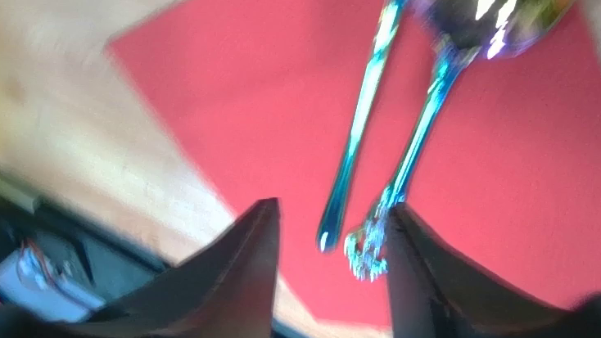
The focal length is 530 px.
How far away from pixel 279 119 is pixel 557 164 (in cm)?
10.9

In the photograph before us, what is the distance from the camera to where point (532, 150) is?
167 mm

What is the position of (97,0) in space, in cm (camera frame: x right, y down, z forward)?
(-8.8, -7.4, 23.2)

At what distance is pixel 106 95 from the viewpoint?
0.931ft

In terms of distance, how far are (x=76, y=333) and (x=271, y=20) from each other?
0.159 m

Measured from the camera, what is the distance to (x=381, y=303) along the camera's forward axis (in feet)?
0.921

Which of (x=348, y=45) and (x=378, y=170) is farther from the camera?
(x=378, y=170)

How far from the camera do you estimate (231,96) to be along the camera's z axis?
0.229 m

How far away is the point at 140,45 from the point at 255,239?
15.7 centimetres

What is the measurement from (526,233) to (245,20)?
0.131 meters

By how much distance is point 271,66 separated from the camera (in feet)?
0.668

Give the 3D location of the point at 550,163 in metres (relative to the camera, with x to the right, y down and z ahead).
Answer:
(0.082, -0.002, 0.167)

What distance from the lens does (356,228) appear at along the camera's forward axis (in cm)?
24.5

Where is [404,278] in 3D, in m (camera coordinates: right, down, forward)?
(0.020, 0.021, 0.101)

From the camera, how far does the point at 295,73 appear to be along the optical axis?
199mm

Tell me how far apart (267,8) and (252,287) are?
0.114 m

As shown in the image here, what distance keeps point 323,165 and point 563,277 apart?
0.344 feet

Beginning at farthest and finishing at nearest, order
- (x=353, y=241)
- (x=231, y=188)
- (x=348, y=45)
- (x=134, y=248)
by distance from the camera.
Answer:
(x=134, y=248), (x=231, y=188), (x=353, y=241), (x=348, y=45)

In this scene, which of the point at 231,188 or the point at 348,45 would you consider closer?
the point at 348,45

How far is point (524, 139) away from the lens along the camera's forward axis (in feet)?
0.544

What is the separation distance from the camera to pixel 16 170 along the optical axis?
434mm

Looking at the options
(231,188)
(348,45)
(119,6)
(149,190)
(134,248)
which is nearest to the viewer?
(348,45)

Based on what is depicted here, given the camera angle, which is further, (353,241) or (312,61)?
(353,241)
